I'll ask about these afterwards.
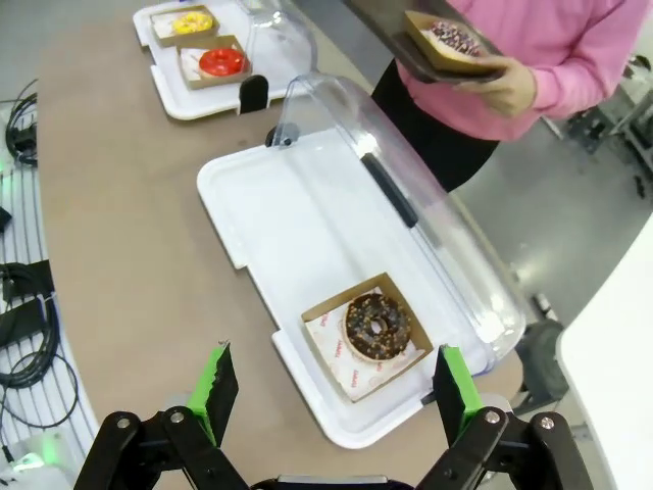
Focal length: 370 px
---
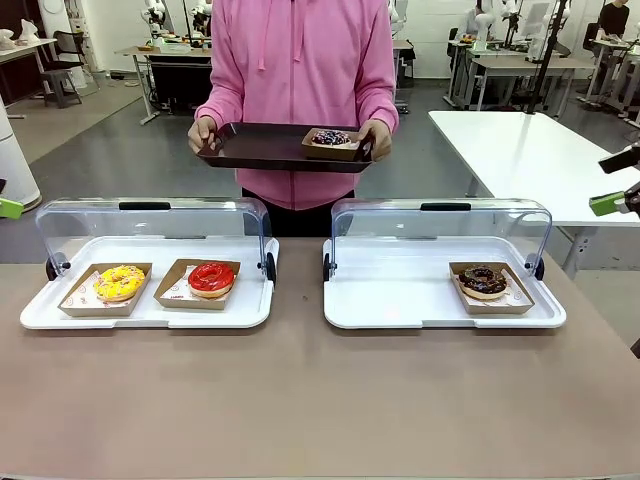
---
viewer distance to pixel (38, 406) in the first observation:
0.447 m
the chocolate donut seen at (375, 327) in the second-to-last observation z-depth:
0.486 m
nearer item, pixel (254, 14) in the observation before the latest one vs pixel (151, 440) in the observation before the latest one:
pixel (151, 440) in the observation before the latest one
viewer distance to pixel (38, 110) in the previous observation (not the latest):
0.527 m
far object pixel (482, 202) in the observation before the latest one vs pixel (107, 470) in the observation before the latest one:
pixel (482, 202) in the observation before the latest one
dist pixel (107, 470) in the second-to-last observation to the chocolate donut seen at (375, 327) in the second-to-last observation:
0.435 m
